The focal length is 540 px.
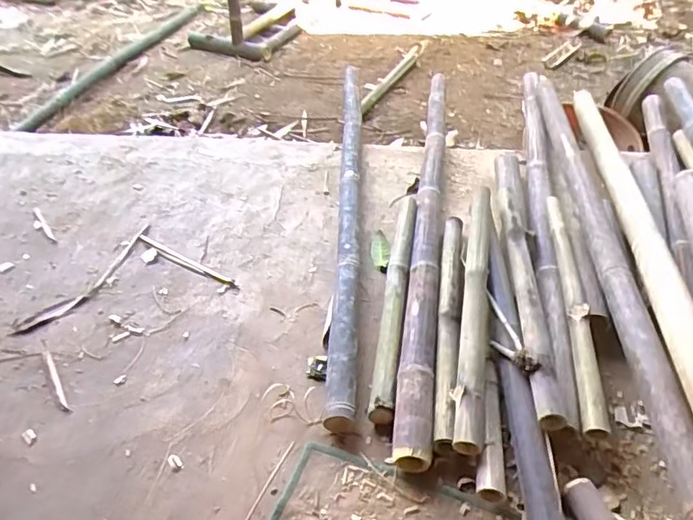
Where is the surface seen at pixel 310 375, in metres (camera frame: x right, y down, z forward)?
(-0.074, 0.233, 1.100)

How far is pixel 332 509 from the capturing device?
35.41 inches

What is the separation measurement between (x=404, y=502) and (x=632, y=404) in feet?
1.528

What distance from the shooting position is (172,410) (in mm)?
1055

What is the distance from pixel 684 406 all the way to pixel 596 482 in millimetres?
195

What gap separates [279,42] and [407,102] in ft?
2.480

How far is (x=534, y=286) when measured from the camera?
1.121m

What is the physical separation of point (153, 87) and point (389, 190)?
1.415 m

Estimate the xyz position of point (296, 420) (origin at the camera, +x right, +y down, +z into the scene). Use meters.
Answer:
(-0.093, 0.300, 1.020)

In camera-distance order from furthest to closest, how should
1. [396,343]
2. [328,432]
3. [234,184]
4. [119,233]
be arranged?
1. [234,184]
2. [119,233]
3. [396,343]
4. [328,432]

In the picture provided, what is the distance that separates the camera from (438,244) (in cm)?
132.7

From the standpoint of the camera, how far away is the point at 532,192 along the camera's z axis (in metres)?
1.451

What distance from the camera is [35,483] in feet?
3.071

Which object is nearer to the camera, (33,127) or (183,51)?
(33,127)

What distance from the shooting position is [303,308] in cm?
123.8

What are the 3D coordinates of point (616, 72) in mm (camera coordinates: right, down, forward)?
(1204, -836, 2430)

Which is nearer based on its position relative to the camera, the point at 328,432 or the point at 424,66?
the point at 328,432

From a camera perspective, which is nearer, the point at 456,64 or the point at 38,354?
the point at 38,354

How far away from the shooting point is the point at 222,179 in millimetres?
1620

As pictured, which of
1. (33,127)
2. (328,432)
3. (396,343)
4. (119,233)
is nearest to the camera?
(328,432)

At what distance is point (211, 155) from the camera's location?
170.2cm

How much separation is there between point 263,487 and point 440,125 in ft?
4.089

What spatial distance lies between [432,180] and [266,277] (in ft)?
1.775
